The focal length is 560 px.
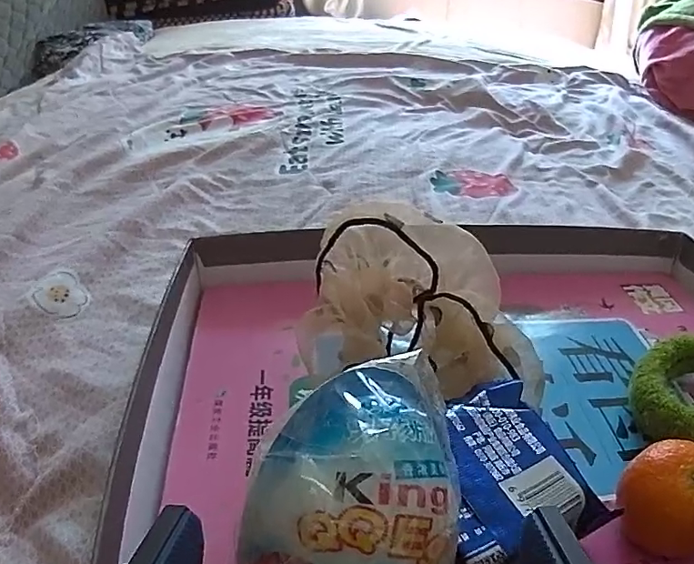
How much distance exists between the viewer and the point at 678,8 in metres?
0.852

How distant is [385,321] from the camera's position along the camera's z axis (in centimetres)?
19.5

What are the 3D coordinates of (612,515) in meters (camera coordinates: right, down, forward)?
(0.084, 0.071, 0.151)

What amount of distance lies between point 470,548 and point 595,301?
7.95 inches

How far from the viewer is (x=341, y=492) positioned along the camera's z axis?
0.350 feet

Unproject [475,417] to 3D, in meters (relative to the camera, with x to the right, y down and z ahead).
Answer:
(0.040, 0.041, 0.167)

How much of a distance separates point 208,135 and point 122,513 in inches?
16.72

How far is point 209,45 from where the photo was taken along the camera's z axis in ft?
3.687

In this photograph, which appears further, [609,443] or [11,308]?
[11,308]

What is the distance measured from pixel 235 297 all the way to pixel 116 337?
6.4 cm

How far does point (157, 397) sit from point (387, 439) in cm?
12.2

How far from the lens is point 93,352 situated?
250 millimetres

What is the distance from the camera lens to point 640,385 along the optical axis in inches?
8.12

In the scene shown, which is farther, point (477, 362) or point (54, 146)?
point (54, 146)

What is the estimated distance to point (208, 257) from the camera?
0.972 feet

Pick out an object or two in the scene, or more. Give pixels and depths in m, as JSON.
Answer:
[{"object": "cream drawstring pouch", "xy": [402, 281], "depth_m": 0.197}, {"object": "shallow grey-walled cardboard tray", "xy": [144, 399], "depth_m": 0.192}, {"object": "dark blue biscuit packet", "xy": [513, 461], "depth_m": 0.155}]

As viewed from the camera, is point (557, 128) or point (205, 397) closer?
point (205, 397)

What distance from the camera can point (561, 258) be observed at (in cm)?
31.6
